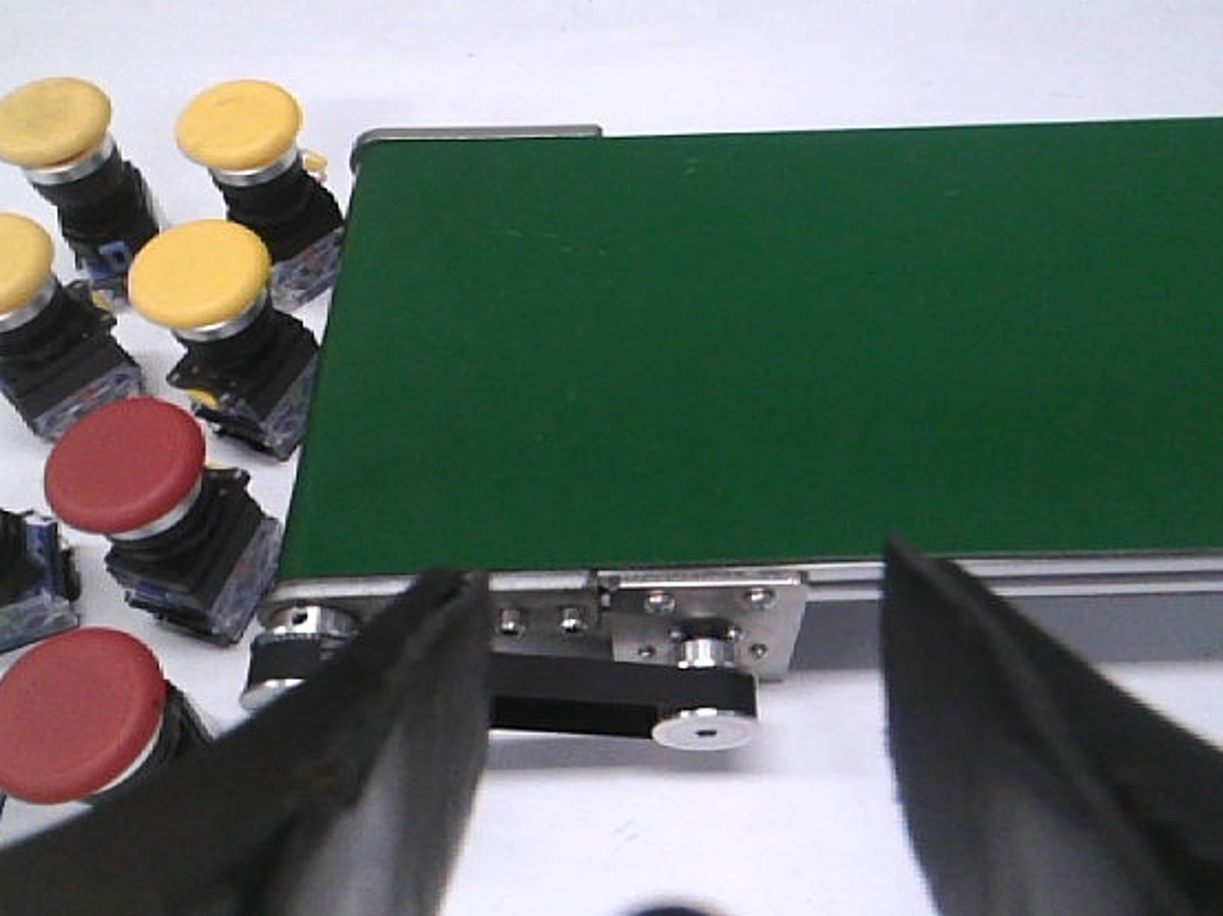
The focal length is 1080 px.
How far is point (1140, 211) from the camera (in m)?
0.33
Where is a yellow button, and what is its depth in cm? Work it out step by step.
Position in the image: (242, 122)
Opposite edges: (178, 125), (299, 125)
Apparent span = 299 - 178 = 121 px
Actual span ≈ 3.7 cm
Depth = focal length × actual span / apparent span = 1080 × 3.7 / 121 = 33.0 cm
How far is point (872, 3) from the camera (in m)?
0.50
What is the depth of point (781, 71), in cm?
47.1
